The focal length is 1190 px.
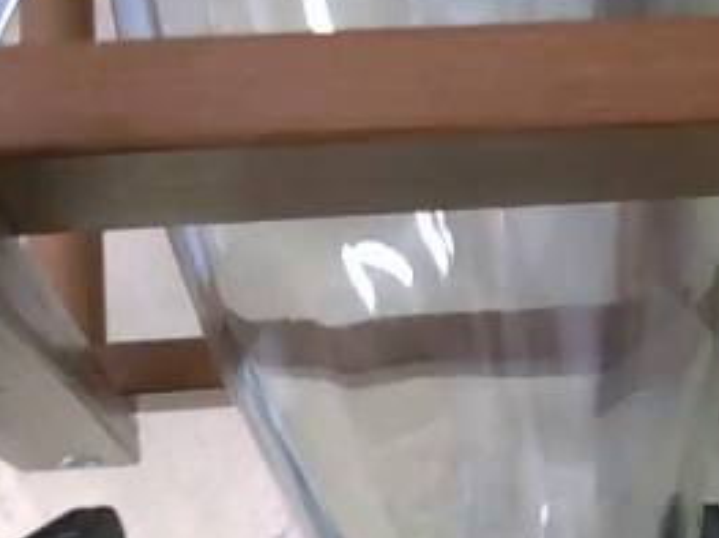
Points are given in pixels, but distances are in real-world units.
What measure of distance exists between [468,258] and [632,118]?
44mm

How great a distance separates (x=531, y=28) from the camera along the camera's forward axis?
93 mm

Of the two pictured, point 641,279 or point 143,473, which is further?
point 143,473

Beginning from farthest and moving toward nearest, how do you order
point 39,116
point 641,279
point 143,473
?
point 143,473 > point 641,279 > point 39,116

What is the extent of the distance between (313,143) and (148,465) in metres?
0.236

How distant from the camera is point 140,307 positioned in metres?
0.323

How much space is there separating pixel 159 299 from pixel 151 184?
8.92 inches

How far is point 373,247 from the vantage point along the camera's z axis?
0.135 m

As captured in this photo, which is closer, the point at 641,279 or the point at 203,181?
the point at 203,181

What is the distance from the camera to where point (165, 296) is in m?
0.318

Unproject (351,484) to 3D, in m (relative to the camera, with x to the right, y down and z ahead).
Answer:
(-0.001, 0.026, 0.142)

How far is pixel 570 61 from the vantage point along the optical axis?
0.301 feet

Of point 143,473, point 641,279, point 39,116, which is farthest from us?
point 143,473

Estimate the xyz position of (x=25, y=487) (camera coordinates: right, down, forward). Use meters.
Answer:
(-0.098, 0.064, 0.347)

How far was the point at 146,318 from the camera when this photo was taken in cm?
32.1

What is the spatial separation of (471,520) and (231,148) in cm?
6.5

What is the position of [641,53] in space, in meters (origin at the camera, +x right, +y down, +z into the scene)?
(0.022, -0.016, 0.092)

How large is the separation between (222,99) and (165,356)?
0.325ft

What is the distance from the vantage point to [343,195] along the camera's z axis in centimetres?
10.0

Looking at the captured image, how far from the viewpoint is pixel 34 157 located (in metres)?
0.090

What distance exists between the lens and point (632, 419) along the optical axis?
0.135 m
